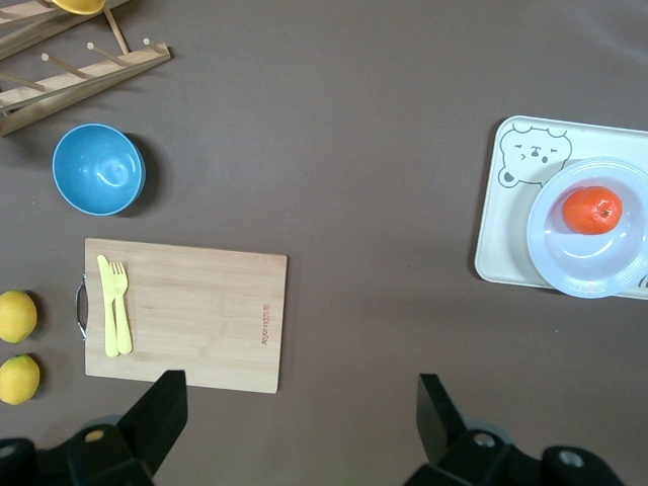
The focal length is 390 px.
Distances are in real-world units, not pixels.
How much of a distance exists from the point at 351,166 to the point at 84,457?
569 millimetres

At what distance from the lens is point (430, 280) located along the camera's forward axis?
2.133ft

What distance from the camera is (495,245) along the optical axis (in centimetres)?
63.7

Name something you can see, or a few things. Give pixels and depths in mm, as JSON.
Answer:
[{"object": "plate", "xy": [586, 278], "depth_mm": 640}, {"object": "orange", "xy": [592, 211], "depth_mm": 567}]

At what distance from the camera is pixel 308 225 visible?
25.18 inches

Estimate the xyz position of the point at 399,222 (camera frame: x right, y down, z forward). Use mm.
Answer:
(117, -41, 638)

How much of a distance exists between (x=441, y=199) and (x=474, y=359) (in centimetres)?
27.9

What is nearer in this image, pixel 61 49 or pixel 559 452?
pixel 559 452

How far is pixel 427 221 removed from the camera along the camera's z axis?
25.09 inches

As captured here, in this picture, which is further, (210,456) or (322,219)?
(210,456)

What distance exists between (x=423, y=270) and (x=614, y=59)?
0.436 m

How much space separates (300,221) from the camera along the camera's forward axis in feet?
2.095

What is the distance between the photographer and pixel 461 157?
2.044 ft

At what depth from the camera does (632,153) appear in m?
0.618

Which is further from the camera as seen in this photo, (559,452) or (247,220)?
(247,220)

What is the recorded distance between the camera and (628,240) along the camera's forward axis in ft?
2.084

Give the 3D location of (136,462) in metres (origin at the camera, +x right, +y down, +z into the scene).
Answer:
(-0.043, 0.048, 0.087)

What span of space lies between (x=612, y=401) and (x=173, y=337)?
0.760 meters
